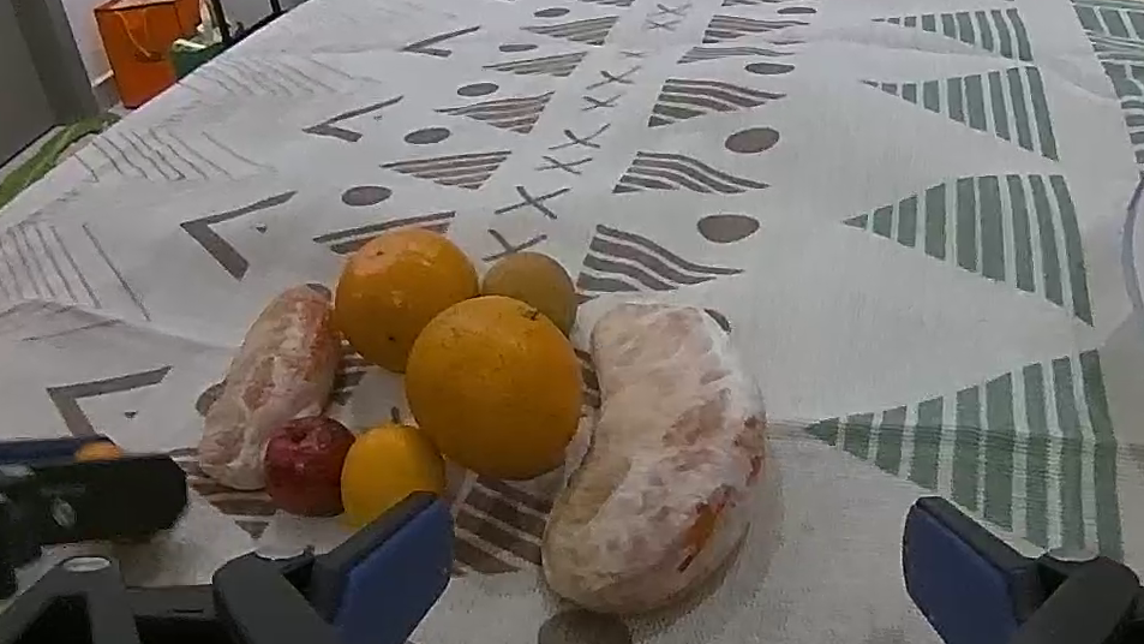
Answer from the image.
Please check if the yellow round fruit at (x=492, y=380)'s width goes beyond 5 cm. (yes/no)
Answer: No.
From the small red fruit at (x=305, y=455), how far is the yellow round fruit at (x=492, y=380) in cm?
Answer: 5.0
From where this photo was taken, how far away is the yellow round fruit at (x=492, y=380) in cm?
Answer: 18.9
